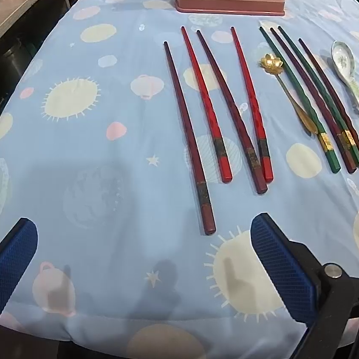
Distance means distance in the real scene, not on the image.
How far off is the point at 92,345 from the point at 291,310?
0.421ft

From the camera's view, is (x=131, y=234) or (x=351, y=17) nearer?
(x=131, y=234)

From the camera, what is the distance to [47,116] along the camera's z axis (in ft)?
0.772

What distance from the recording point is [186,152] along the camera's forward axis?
0.213 meters

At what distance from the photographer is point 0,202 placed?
188 mm

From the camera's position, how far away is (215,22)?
322 millimetres

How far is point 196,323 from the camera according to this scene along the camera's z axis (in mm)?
148

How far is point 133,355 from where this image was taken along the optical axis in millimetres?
139

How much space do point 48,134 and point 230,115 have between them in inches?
6.82

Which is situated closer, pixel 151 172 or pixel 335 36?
pixel 151 172

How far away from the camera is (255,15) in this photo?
1.109 feet

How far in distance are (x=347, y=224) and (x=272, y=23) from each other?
30.6 cm

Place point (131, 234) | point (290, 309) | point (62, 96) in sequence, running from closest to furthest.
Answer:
point (290, 309)
point (131, 234)
point (62, 96)

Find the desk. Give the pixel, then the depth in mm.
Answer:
(98, 102), 243 mm

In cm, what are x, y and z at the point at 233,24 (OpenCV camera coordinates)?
(8.5, -21.5, 32.0)

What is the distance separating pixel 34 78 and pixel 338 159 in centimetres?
34.9

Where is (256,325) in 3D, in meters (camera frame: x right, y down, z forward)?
(0.052, 0.095, 0.145)

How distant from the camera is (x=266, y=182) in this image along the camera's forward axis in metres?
0.199
